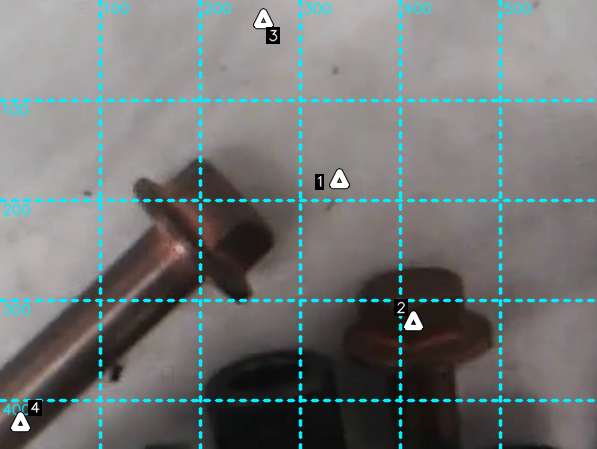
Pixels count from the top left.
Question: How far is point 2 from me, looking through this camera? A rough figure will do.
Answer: 12 centimeters

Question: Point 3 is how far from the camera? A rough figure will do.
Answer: 12 centimeters

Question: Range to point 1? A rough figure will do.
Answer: 12 centimeters

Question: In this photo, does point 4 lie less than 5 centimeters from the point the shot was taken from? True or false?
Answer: False

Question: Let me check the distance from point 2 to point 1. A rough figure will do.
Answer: 2 centimeters

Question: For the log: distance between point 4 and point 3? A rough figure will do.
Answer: 6 centimeters

